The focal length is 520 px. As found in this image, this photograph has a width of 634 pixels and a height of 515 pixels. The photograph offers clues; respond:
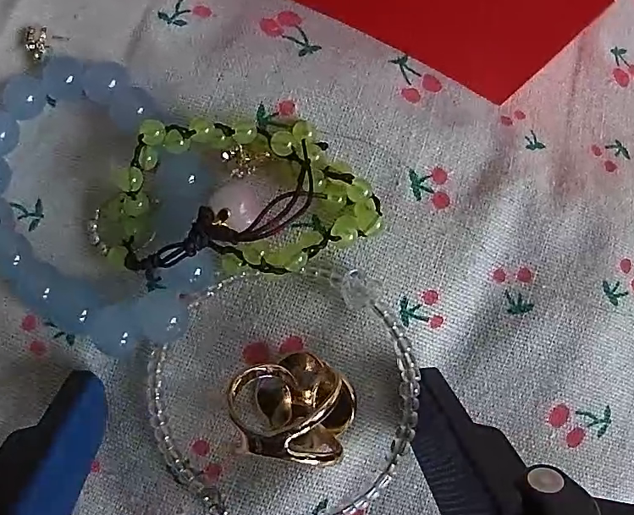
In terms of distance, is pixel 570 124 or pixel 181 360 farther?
pixel 570 124

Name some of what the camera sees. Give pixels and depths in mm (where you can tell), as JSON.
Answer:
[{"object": "small gold earring", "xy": [35, 41], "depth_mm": 115}, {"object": "clear bead bracelet", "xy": [402, 350]}, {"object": "green bead bracelet", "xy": [339, 199]}, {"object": "gold ring", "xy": [293, 413]}]

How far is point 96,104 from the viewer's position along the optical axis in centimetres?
11.8

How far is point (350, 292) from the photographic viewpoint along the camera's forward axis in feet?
0.381

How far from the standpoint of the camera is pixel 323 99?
125 millimetres

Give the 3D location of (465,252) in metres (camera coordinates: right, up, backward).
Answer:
(0.035, 0.001, -0.121)

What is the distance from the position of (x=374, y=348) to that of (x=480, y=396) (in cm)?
2.8

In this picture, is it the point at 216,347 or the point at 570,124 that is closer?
the point at 216,347

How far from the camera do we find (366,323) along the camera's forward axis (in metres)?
0.115

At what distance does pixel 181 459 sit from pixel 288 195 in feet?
0.208

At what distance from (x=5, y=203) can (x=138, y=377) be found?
0.054 meters

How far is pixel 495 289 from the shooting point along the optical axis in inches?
4.71

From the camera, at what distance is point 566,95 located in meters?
0.136

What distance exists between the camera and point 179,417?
0.354ft

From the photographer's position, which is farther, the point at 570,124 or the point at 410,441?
the point at 570,124

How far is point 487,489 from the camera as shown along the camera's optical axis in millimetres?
77

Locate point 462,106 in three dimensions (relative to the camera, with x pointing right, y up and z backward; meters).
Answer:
(0.039, 0.040, -0.131)

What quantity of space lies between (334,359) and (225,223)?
1.51 inches
